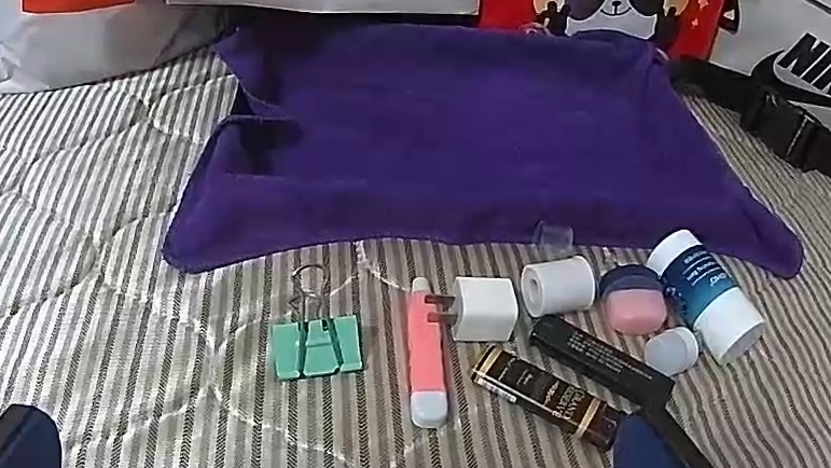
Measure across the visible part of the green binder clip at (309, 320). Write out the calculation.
Real size ≈ 3.8 cm
Endpoints: (273, 325), (352, 315)
Apparent size = sqrt((352 - 273)^2 + (325 - 315)^2) = 80 px
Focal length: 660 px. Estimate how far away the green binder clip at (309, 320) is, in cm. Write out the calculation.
Depth = focal length * real size / apparent size = 660 * 3.8 / 80 = 31.4 cm
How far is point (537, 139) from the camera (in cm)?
45.7
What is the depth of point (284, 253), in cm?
37.1
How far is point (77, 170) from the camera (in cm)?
42.3
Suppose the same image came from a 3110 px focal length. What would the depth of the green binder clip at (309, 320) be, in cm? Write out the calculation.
Depth = focal length * real size / apparent size = 3110 * 3.8 / 80 = 147.7 cm
